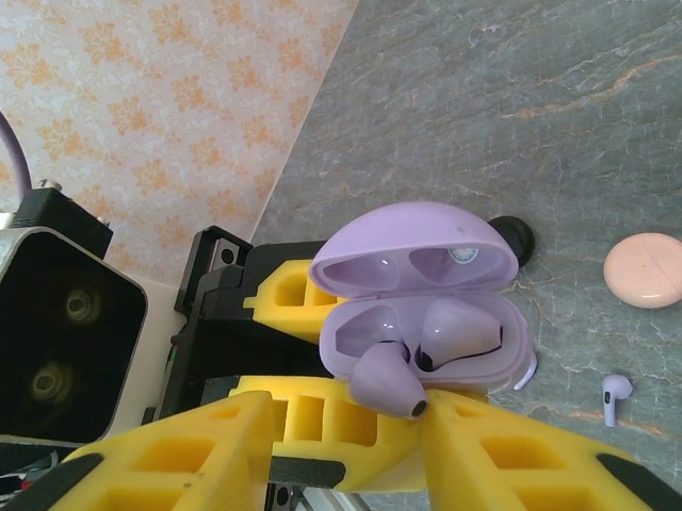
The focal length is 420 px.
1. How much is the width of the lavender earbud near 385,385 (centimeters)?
1.3 cm
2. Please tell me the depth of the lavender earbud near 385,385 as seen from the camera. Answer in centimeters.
8.3 cm
